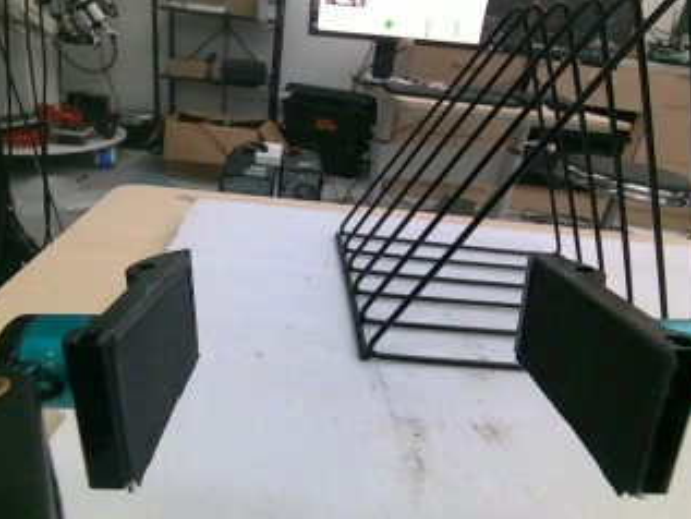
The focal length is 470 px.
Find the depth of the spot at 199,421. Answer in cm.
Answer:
19.4
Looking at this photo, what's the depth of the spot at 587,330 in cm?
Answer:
8.9
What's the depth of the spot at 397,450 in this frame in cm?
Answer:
19.7
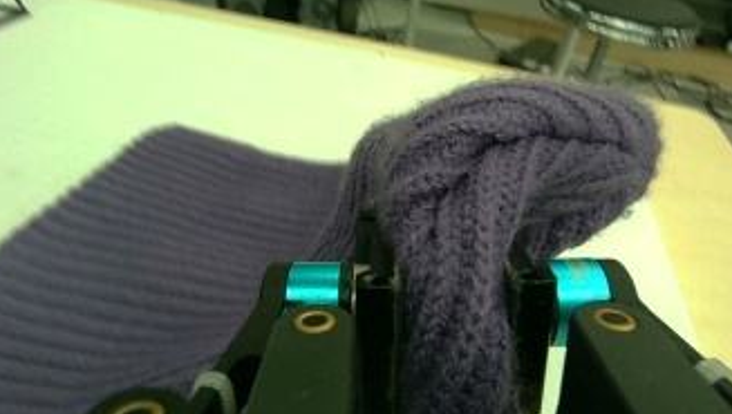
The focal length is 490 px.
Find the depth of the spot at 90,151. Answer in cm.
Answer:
27.0
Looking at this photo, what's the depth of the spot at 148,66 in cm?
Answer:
35.4
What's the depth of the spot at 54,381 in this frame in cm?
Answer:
15.5
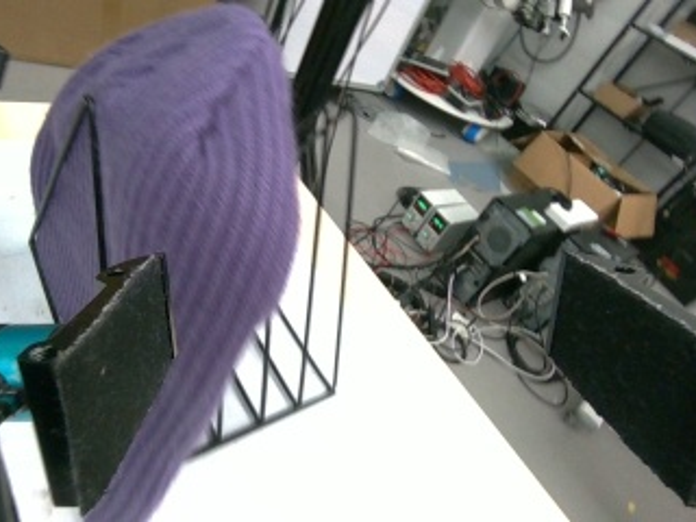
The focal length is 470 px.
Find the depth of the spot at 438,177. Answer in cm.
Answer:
230.4
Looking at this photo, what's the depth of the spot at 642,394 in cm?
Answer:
8.1
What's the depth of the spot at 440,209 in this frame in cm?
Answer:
173.4
